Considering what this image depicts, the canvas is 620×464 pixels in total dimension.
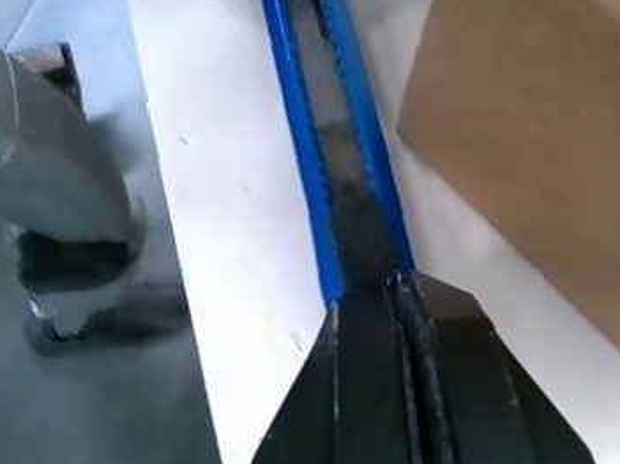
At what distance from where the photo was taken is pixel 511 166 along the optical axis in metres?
0.10

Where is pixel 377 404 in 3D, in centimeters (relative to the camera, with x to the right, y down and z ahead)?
(0.6, 1.6, 6.5)

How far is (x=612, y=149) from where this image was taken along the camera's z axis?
0.272ft

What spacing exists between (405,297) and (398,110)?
0.185 feet

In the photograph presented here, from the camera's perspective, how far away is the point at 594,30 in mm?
74

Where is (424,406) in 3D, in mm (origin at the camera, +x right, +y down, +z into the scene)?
(11, 17, 68)

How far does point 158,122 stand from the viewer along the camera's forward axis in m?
0.14

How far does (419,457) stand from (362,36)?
0.10 meters

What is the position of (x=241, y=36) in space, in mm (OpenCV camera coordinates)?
(-14, -41, 145)

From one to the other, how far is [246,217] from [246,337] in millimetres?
22

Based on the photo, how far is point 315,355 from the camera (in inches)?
2.84

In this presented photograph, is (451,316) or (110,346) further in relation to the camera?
(110,346)

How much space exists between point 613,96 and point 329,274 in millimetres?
55

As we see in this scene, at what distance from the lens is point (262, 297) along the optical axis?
0.405 feet

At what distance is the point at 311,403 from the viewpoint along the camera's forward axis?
0.219 feet

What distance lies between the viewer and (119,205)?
0.50 meters

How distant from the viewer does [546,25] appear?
0.08 m

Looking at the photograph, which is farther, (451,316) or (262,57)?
(262,57)

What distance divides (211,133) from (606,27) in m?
0.08

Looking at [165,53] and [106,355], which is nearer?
[165,53]

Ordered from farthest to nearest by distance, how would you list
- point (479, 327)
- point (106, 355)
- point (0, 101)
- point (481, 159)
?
point (106, 355) → point (0, 101) → point (481, 159) → point (479, 327)

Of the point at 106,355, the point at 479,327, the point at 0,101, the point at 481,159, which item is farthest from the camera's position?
the point at 106,355

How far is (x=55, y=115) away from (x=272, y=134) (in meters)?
0.32
